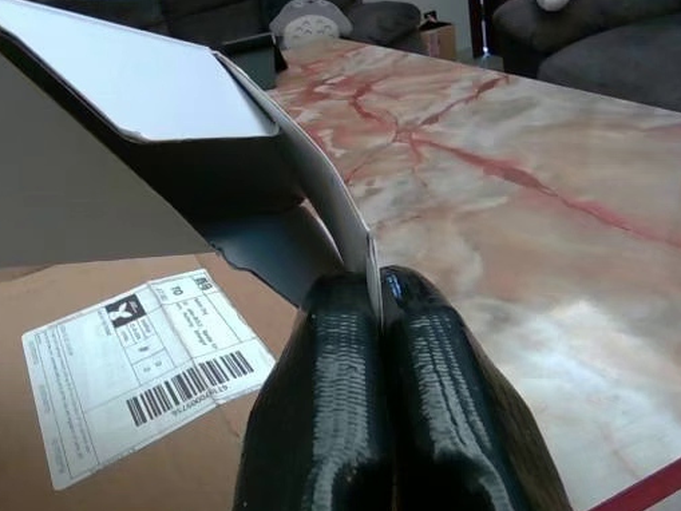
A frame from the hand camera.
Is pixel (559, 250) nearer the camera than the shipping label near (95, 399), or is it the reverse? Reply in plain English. The shipping label near (95, 399) sits closer.
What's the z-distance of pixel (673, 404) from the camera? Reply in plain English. That's 0.185 meters.
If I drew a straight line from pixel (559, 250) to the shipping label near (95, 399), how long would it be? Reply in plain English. They're about 0.223 meters apart.
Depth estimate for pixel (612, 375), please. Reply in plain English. About 0.200 meters.
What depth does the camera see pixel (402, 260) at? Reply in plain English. Roughly 0.292 meters from the viewpoint.
